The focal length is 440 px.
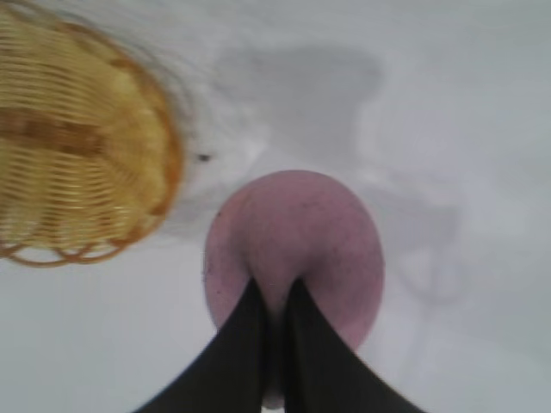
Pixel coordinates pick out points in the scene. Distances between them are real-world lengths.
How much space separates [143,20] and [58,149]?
0.080 m

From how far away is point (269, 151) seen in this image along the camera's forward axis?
24.2 cm

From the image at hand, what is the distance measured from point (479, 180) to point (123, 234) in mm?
190

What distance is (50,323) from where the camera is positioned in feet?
0.873

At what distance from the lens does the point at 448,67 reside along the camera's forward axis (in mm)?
229

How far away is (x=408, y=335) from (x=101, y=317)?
18.0 cm

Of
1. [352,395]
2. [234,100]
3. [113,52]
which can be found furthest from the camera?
[234,100]

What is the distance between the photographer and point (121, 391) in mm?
271

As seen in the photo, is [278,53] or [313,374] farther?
[278,53]

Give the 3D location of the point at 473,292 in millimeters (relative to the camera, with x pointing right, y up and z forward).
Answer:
(109, -53, 249)

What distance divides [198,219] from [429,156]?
0.432 ft

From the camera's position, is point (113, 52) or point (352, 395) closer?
point (352, 395)

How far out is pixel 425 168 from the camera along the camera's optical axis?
23.9cm

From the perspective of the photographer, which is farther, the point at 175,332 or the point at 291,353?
the point at 175,332

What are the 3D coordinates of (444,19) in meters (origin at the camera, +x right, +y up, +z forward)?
(0.084, 0.090, 0.225)

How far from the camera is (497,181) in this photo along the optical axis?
0.781ft

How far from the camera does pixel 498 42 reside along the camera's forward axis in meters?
0.226

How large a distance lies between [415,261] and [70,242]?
186 millimetres

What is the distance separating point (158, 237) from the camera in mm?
254

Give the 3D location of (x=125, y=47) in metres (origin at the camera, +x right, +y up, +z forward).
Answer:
(-0.082, 0.080, 0.238)

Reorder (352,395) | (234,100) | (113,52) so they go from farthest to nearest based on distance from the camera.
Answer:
(234,100) → (113,52) → (352,395)

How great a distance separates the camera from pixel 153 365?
0.876 feet

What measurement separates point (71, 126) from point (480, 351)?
0.255 meters
